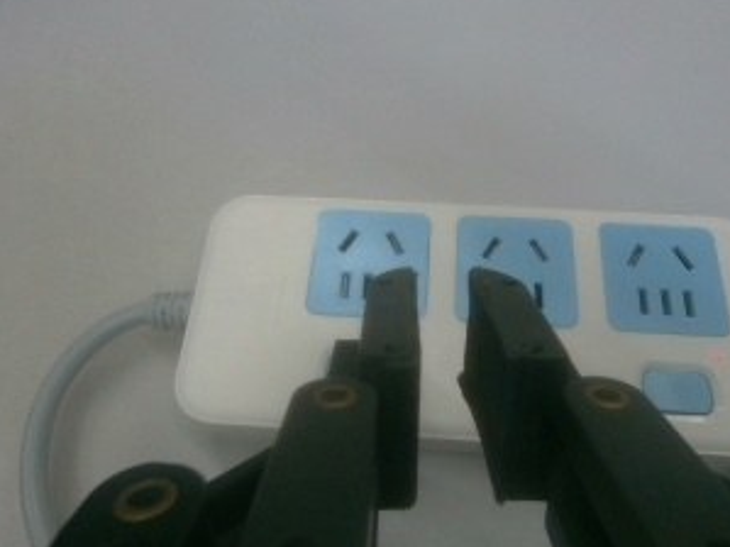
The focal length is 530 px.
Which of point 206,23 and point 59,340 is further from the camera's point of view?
point 206,23

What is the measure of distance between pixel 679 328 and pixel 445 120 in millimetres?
119

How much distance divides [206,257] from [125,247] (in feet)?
0.177

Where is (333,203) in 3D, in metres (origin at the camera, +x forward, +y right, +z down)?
(0.165, -0.009, -0.022)

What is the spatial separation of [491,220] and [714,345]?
7.0 cm

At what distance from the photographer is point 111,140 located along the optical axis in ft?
0.717

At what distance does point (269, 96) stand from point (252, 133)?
0.064 ft

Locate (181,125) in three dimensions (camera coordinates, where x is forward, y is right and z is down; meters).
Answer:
(0.219, -0.074, -0.060)

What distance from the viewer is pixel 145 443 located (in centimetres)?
16.8

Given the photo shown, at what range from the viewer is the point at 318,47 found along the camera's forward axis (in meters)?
0.233

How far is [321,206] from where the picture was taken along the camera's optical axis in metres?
0.165

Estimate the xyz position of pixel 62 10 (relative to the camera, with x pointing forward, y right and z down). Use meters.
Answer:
(0.250, -0.138, -0.120)

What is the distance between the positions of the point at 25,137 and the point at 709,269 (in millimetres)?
253

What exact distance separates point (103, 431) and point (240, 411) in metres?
0.059

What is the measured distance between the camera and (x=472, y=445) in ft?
0.460

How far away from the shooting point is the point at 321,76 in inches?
8.92

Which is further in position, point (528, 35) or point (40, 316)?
point (528, 35)

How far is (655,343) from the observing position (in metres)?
0.140

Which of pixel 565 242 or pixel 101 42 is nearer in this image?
pixel 565 242

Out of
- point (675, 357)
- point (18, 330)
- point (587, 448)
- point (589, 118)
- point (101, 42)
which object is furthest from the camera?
point (101, 42)

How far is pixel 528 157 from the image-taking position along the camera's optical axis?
0.204 m

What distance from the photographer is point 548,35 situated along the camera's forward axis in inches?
9.03

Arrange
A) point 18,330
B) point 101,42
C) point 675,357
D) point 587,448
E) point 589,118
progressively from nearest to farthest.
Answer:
point 587,448, point 675,357, point 18,330, point 589,118, point 101,42
